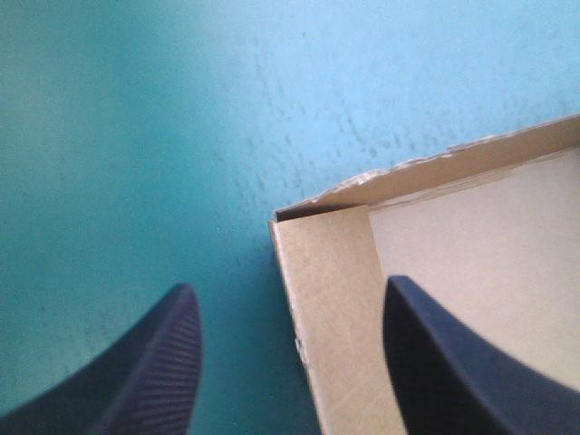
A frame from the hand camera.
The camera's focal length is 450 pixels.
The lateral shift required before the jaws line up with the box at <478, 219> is thirteen centimetres right.
